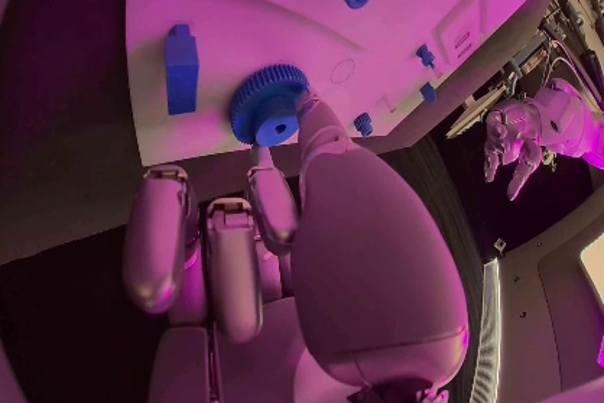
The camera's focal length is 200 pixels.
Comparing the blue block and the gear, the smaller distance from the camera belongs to the blue block.
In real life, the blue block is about 32mm long.
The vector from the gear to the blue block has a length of 64mm.
